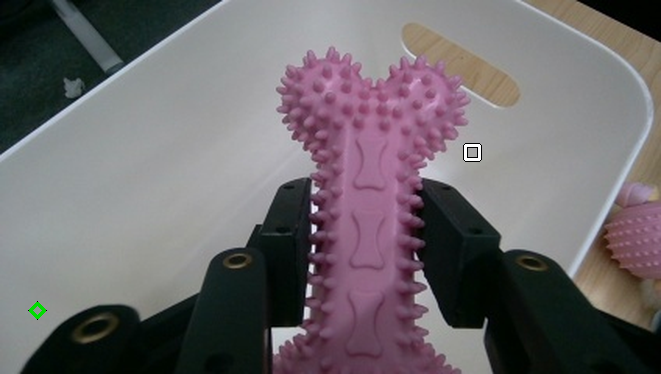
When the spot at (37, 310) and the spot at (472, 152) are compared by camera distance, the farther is the spot at (472, 152).
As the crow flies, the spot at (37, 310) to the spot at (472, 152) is 26.8 centimeters.
